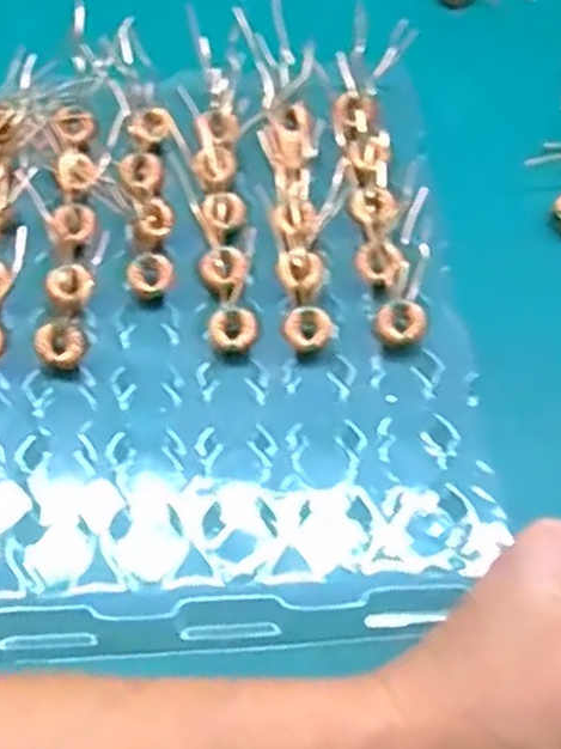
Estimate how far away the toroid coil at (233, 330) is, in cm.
37.5
